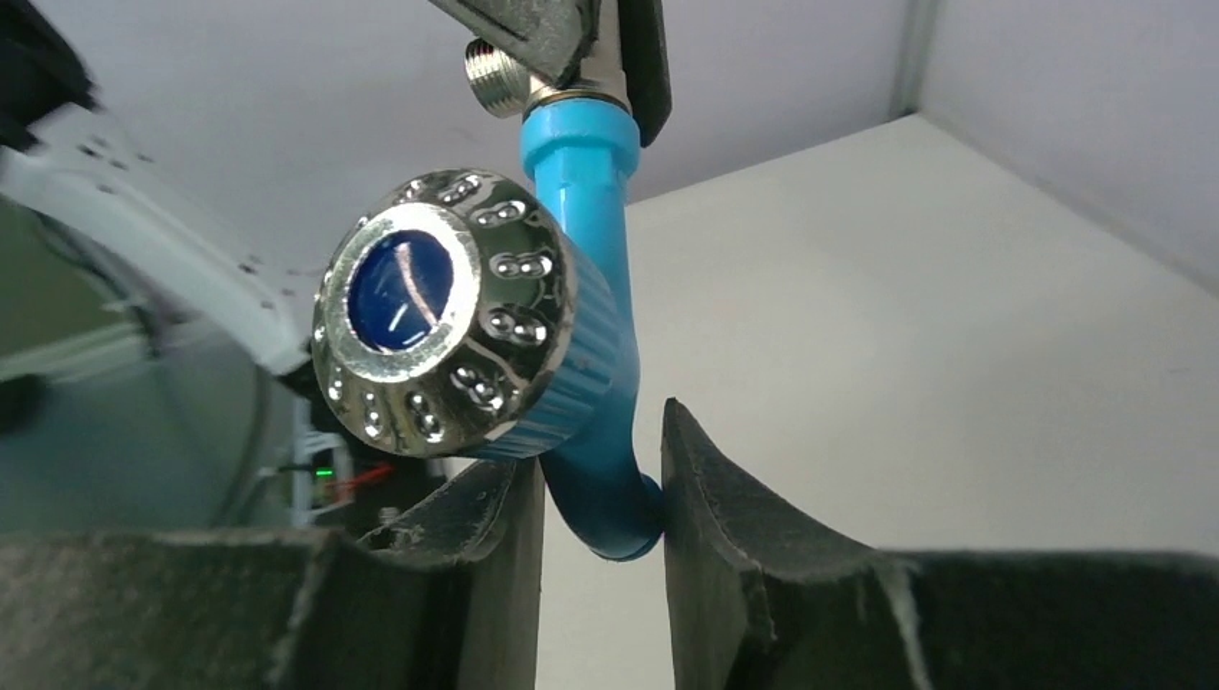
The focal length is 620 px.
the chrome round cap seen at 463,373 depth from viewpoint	8.1 cm
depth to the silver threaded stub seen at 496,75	14.4 cm
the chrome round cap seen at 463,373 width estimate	4.5 cm
